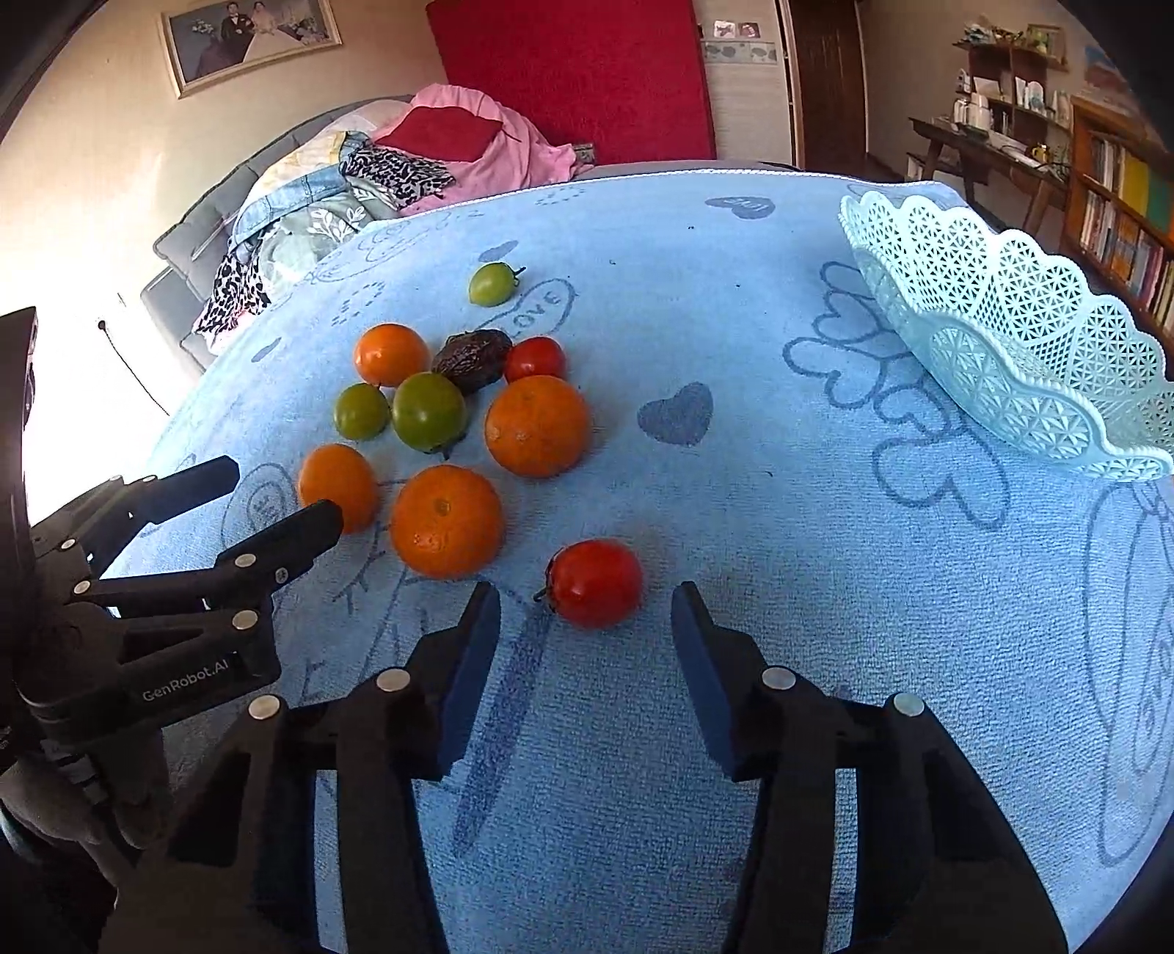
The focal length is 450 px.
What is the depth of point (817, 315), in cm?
20.4
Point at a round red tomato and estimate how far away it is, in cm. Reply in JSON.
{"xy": [536, 356], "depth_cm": 19.2}
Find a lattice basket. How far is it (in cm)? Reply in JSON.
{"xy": [947, 286], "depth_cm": 18.0}
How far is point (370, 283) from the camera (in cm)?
36.0
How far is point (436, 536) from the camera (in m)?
0.13
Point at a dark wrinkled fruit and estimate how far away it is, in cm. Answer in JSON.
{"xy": [470, 359], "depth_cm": 19.4}
